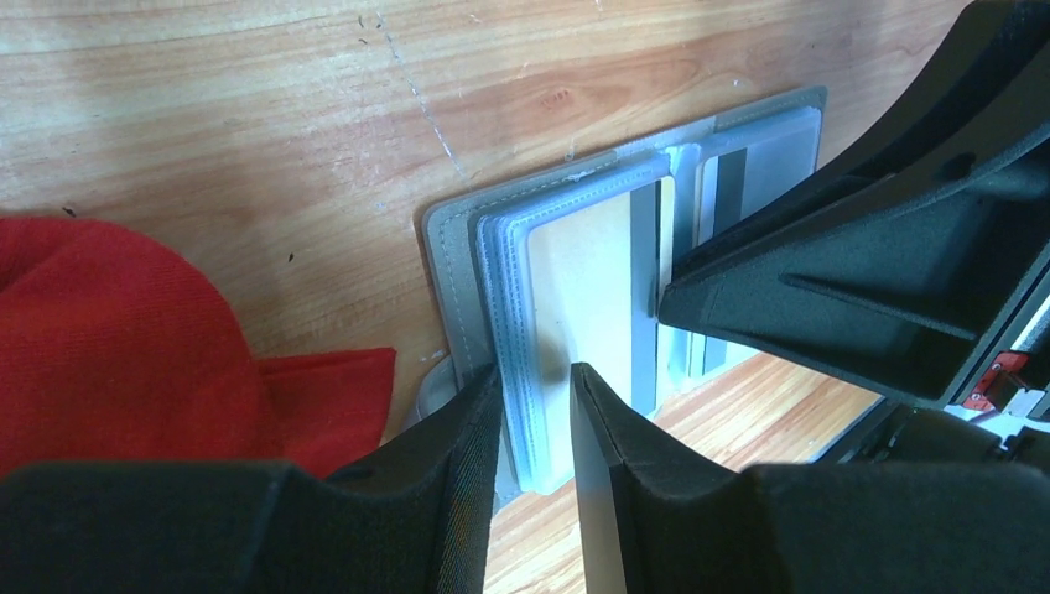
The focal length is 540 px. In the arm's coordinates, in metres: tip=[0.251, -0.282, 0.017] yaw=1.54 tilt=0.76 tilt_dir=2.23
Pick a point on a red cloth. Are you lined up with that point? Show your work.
Red cloth: pixel (136, 383)
Where the gripper would land if it went straight down: (532, 369)
Error right in the image ≈ -0.085 m
Error up in the image ≈ 0.032 m, ignoring height (the point only appears below the landing spot because of the viewpoint)
Image right, in the arm's axes = (cos(yaw), sin(yaw)) = (cos(1.54), sin(1.54)) = (0.031, 1.000)
Image up, in the arm's axes = (-sin(yaw), cos(yaw)) = (-1.000, 0.031)
Move = error right × image right + error up × image up = -0.085 × (0.031, 1.000) + 0.032 × (-1.000, 0.031) = (-0.035, -0.084) m
Target = tip + move = (0.251, -0.282) + (-0.035, -0.084) = (0.216, -0.366) m
Length of the move = √((-0.035)² + (-0.084)²) = 0.091 m
Lined up (within 0.02 m)? 0.091 ≥ 0.02, so no
